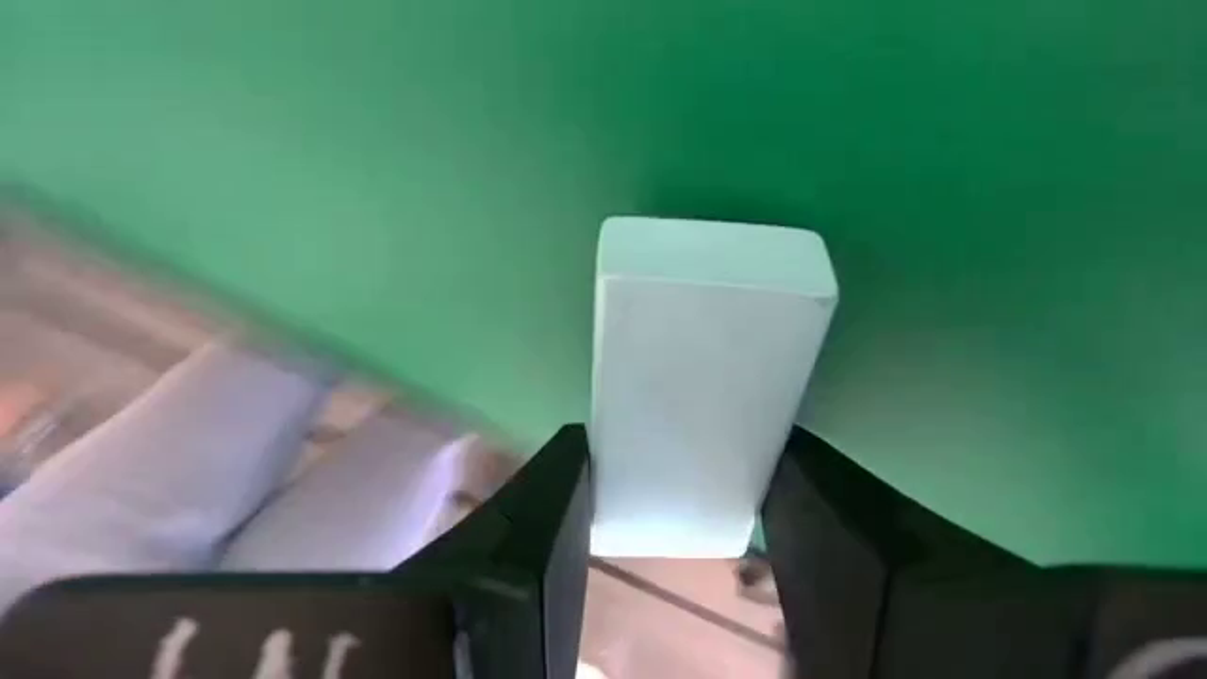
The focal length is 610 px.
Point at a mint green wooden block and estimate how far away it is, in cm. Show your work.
Location: (708, 380)
Edge pixels: (593, 385), (802, 396)
Apparent span = √((802 − 593)² + (396 − 385)²) = 209 px
Physical span ≈ 3.0 cm
Depth = focal length × physical span / apparent span = 610 × 3.0 / 209 = 8.8 cm
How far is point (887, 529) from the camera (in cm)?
6.6
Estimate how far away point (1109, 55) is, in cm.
6.2
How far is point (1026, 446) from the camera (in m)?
0.095
